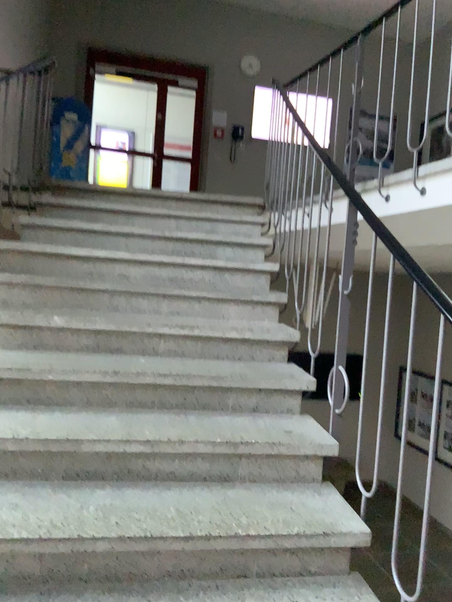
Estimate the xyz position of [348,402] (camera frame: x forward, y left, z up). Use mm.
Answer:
(1894, -464, -406)

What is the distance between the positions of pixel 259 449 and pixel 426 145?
168 centimetres

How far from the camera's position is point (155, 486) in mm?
1705

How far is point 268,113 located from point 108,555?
338cm

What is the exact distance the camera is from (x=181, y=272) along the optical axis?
2.86 m

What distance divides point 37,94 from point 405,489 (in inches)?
128

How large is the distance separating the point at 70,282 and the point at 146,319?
54 cm

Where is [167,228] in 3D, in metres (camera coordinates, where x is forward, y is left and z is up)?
(3.41, 0.39, 0.45)

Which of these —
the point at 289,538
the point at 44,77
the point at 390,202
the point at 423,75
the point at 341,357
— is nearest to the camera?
the point at 289,538

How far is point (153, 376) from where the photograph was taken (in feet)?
6.63

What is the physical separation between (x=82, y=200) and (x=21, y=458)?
233cm

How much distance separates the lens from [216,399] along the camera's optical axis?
206 centimetres

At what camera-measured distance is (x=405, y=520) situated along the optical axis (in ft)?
4.88

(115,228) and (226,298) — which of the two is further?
(115,228)

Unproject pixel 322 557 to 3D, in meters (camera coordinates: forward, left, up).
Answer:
(1.54, -0.30, -0.80)

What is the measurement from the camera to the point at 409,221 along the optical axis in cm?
280

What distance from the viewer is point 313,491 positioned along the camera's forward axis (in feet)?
5.73

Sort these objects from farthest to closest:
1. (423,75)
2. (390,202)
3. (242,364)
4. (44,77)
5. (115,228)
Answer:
(44,77) → (115,228) → (390,202) → (423,75) → (242,364)

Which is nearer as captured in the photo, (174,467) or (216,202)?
(174,467)

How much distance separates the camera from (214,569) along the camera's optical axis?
1490mm

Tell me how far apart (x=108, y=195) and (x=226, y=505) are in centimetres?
273

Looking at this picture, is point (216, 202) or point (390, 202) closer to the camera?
point (390, 202)

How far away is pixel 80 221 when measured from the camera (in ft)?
10.5
